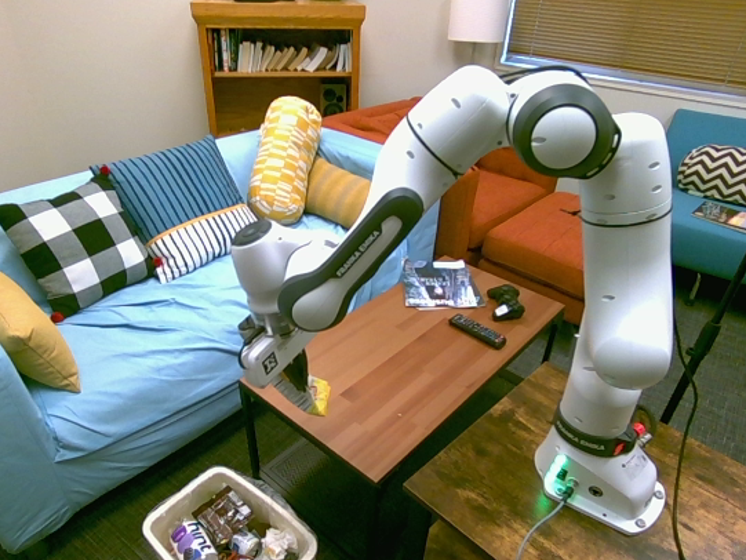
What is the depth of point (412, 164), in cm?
70.2
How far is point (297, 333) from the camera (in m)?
0.955
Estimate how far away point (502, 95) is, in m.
0.667
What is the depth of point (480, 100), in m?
0.658
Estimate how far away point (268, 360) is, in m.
0.912
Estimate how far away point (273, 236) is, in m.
0.813
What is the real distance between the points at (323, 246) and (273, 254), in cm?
7.6
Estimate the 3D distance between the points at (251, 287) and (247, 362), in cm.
12.9
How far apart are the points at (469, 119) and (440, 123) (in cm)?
3.5
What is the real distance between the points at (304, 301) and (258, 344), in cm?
17.7
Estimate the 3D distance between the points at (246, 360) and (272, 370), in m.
0.057
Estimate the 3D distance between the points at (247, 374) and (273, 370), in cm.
4.6
